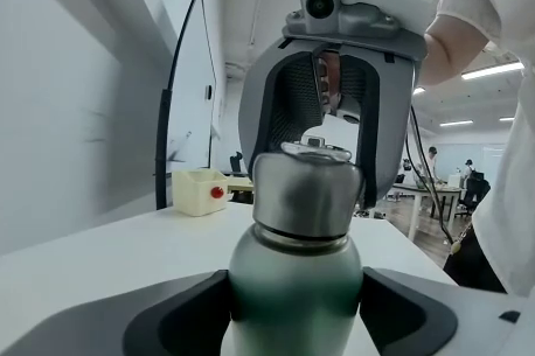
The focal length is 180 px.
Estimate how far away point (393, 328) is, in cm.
6.3
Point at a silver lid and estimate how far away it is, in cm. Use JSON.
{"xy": [307, 190], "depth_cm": 7.2}
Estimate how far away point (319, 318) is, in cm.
7.3
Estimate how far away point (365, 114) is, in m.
0.08
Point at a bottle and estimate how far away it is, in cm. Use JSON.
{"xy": [294, 271], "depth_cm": 7.4}
